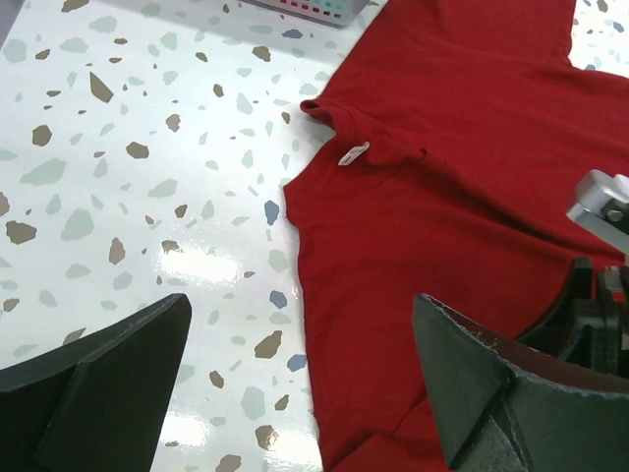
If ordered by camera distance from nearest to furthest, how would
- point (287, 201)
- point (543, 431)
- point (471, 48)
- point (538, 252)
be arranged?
point (543, 431) → point (287, 201) → point (538, 252) → point (471, 48)

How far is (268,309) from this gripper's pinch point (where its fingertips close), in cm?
16.3

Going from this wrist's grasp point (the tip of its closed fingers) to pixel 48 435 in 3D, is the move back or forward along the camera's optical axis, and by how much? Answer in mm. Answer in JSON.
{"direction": "back", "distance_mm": 78}

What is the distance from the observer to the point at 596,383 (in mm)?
66

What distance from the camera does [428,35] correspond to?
392 millimetres

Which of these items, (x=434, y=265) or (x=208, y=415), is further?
(x=434, y=265)

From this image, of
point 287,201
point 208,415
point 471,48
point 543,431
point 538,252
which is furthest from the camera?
point 471,48

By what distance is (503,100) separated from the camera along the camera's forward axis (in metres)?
0.387

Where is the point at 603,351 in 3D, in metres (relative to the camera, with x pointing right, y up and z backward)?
(0.142, -0.056, -0.190)

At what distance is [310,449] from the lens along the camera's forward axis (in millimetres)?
284

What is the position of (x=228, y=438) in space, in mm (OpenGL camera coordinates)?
(-68, -145, -278)

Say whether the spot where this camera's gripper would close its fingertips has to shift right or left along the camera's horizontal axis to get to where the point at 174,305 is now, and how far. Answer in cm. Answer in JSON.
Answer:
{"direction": "left", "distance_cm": 4.3}

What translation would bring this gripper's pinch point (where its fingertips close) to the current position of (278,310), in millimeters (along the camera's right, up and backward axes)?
(-26, -32, -158)

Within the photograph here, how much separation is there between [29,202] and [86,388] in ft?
0.931

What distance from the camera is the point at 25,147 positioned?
0.305 m

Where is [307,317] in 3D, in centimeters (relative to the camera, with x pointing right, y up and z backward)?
(-1.1, -6.2, -30.6)

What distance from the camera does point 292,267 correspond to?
0.316 metres

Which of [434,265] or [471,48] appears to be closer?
[434,265]

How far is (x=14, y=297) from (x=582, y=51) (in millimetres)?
598

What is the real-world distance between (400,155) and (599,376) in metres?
0.274

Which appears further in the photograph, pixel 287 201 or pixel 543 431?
pixel 287 201

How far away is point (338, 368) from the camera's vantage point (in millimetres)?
301

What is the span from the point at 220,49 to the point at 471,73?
0.250 meters

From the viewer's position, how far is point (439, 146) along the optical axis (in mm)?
362

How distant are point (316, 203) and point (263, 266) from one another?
0.071 m

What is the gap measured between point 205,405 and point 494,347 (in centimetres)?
24.8

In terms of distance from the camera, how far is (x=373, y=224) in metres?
0.334
